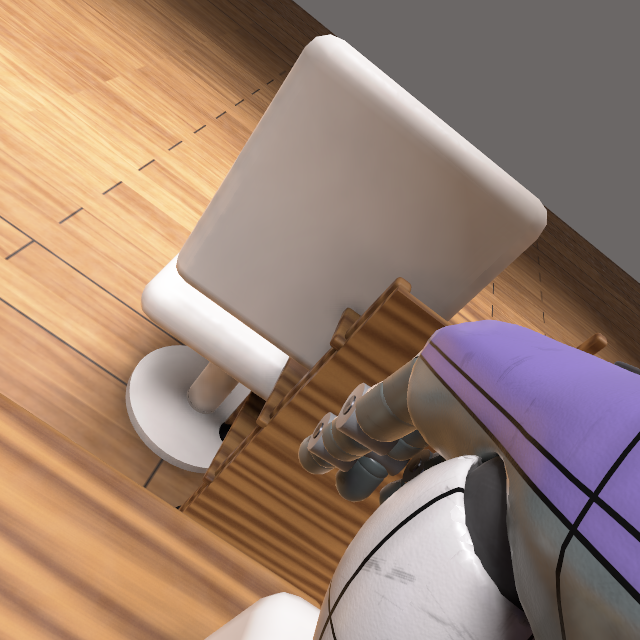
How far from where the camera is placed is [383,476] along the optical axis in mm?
212

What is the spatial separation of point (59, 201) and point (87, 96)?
2.358 ft

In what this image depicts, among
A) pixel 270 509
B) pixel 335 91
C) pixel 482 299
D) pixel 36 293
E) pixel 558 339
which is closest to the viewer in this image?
pixel 335 91

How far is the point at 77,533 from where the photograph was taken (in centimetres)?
61.8

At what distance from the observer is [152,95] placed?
2.830 meters

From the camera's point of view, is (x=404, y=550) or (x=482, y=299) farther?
(x=482, y=299)

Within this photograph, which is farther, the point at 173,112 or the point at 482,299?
the point at 482,299

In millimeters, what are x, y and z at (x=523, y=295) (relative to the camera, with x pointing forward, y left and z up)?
(3844, -1276, 154)

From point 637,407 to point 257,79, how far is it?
3.865 meters

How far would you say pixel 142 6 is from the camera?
11.085 feet

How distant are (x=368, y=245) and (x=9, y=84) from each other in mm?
1912

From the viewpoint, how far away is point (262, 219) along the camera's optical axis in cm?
107.2

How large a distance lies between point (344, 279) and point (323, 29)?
4.613 metres

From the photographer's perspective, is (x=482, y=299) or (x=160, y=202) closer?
(x=160, y=202)

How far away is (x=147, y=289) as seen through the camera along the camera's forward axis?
4.283 feet

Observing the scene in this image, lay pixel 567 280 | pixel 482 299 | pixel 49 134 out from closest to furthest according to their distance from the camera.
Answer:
pixel 49 134 < pixel 482 299 < pixel 567 280

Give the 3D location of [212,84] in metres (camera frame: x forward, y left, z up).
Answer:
(3.255, 0.571, 1.250)

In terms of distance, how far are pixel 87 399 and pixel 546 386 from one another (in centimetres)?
168.7

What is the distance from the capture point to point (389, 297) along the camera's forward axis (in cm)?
96.9

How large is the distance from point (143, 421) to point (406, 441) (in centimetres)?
155.2

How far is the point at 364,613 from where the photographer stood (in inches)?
3.49

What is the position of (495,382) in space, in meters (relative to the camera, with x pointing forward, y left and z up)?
(0.100, -0.029, -0.010)

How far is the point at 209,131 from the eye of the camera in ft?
9.570
